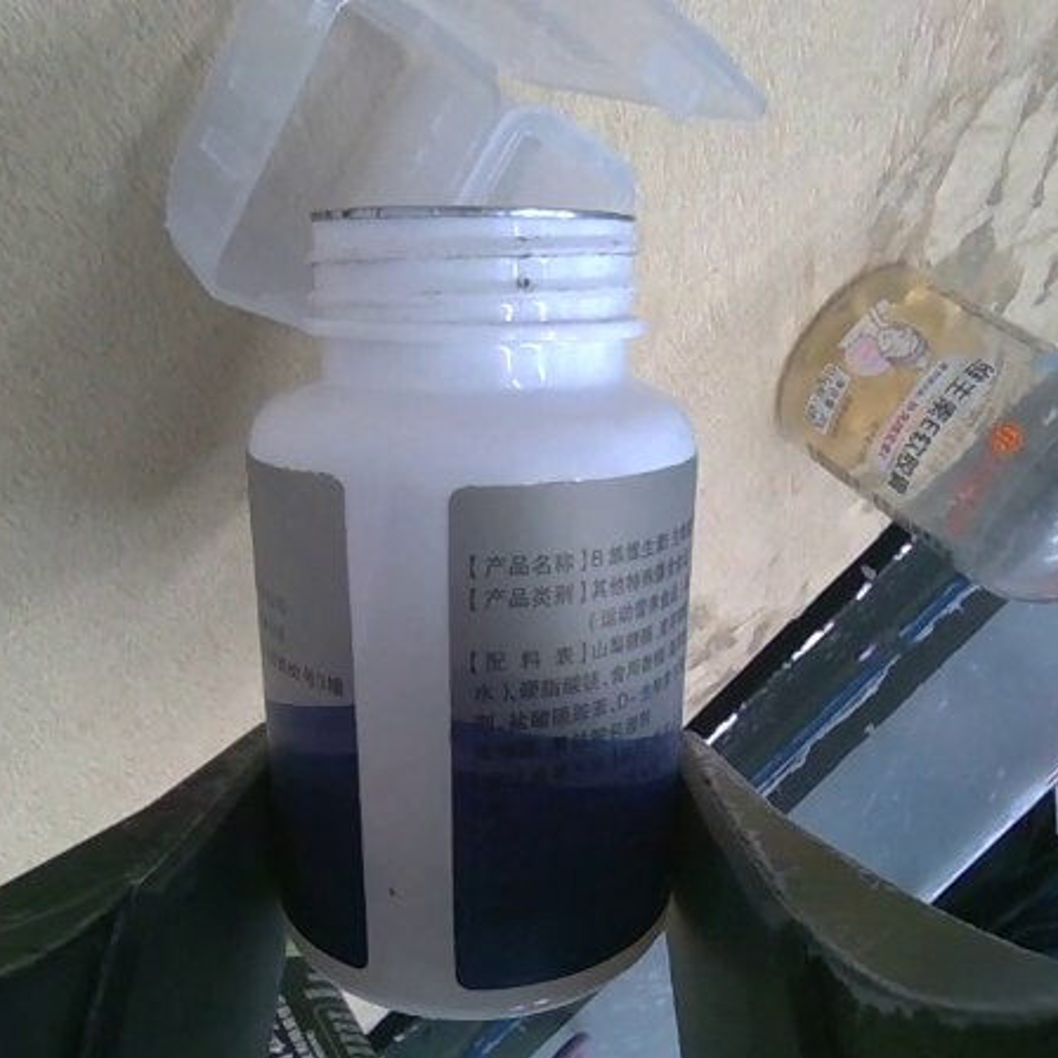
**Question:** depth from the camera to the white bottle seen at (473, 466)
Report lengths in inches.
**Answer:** 4 in

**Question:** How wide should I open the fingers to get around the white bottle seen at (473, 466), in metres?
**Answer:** 0.05 m

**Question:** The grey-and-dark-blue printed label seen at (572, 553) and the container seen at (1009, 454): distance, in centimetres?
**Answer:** 14 cm

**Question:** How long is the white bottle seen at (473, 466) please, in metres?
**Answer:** 0.08 m

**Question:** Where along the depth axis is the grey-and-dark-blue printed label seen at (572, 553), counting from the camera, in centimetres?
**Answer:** 10 cm

